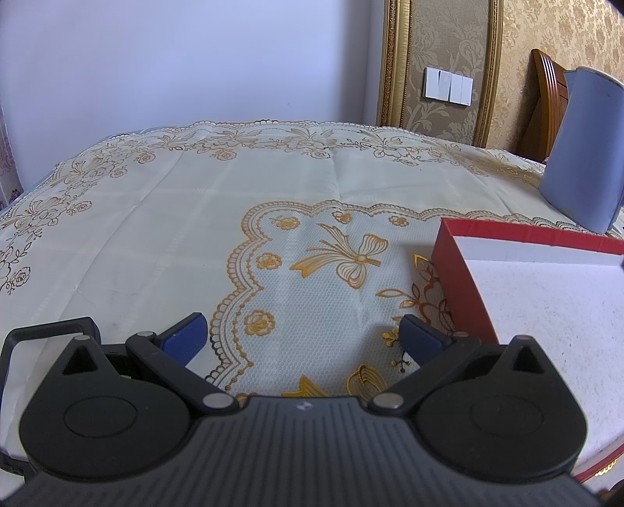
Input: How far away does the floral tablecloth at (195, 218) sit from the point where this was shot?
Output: Depth: 24.1cm.
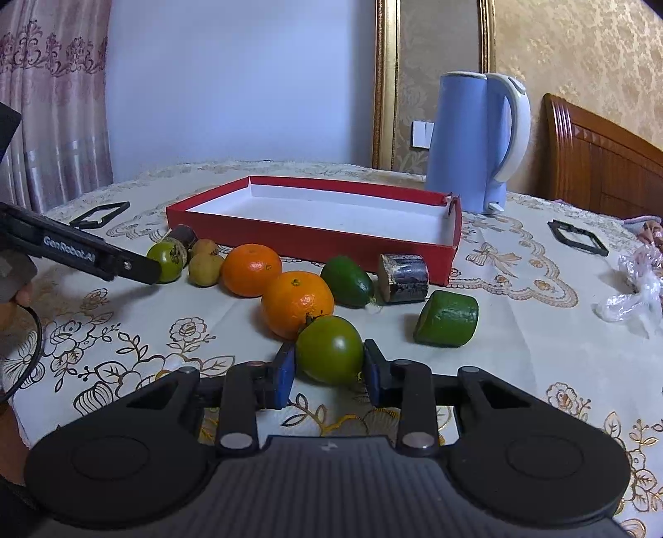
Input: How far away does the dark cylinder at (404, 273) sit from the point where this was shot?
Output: Depth: 20.9cm.
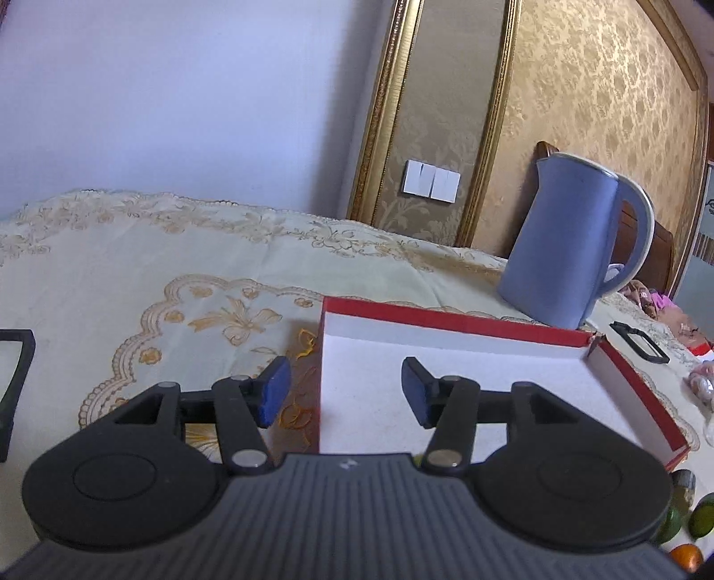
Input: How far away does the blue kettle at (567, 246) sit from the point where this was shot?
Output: Depth: 36.0cm.
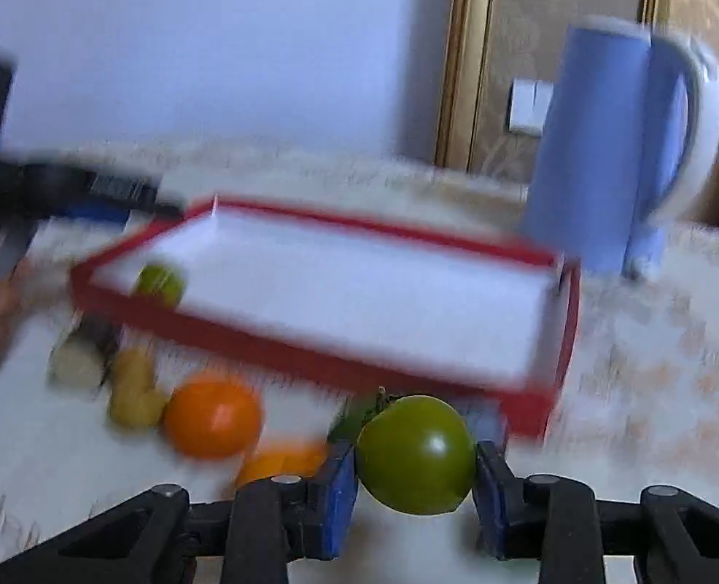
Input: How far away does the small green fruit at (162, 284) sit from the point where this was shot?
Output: Depth: 34.0cm.
